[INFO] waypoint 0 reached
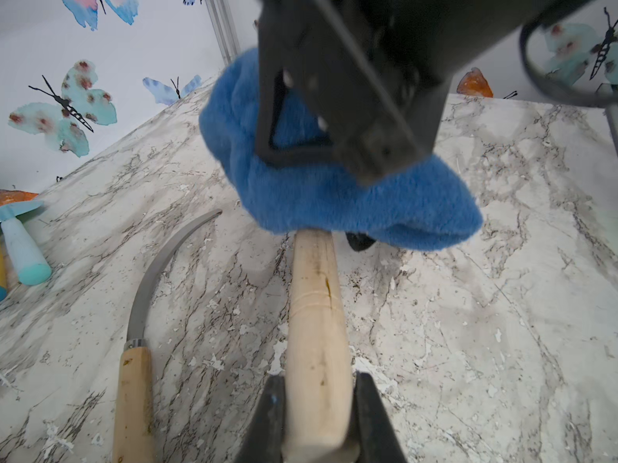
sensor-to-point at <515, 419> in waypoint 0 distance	17.1 centimetres
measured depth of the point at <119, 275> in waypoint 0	28.1 centimetres
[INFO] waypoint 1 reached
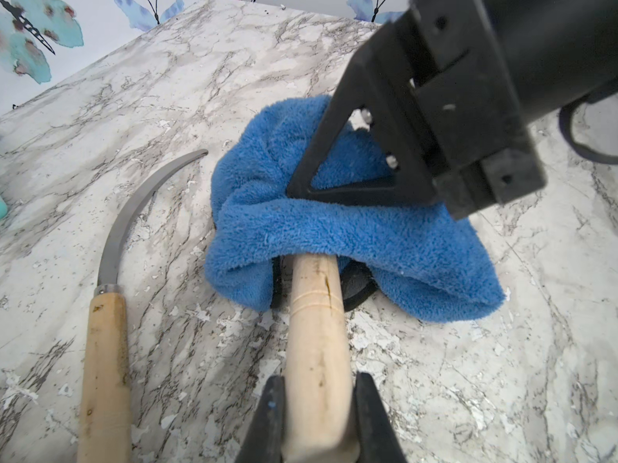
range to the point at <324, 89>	34.3 centimetres
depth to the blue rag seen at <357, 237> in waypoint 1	12.3 centimetres
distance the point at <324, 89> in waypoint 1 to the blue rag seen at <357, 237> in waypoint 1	28.0 centimetres
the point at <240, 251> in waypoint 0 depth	28.2 centimetres
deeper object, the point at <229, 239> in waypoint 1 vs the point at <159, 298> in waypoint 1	the point at <159, 298> in waypoint 1
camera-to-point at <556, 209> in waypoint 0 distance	27.7 centimetres
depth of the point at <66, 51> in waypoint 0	41.1 centimetres
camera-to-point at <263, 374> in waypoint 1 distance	16.9 centimetres
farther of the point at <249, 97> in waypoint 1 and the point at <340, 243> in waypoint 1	the point at <249, 97> in waypoint 1
